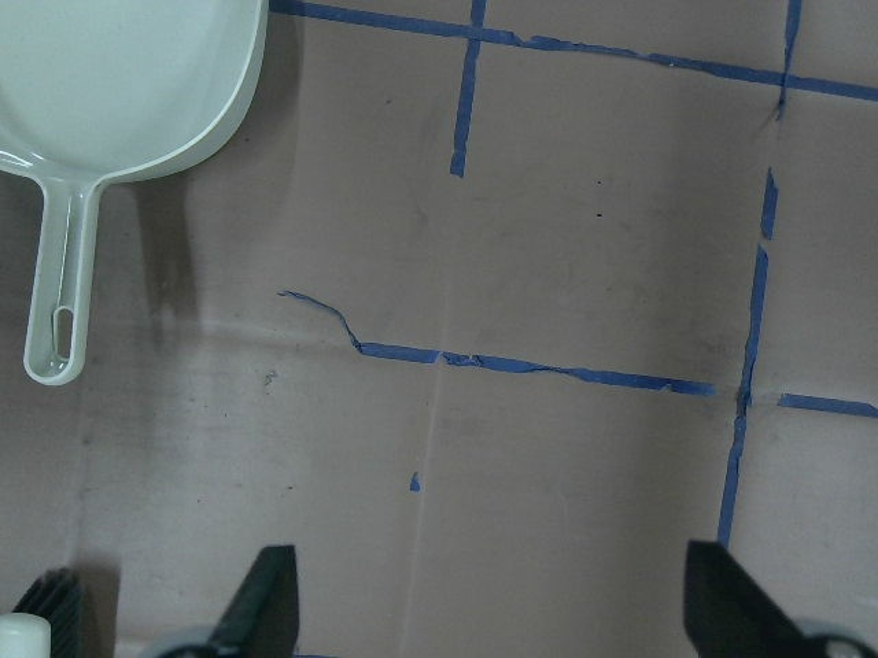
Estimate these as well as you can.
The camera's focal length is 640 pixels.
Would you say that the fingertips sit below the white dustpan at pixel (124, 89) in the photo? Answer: yes
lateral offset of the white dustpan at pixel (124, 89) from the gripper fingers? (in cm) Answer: 24.1 to the left
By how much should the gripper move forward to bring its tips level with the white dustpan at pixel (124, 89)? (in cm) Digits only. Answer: 31.9
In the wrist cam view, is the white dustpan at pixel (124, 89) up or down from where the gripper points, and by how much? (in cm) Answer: 19.6 up
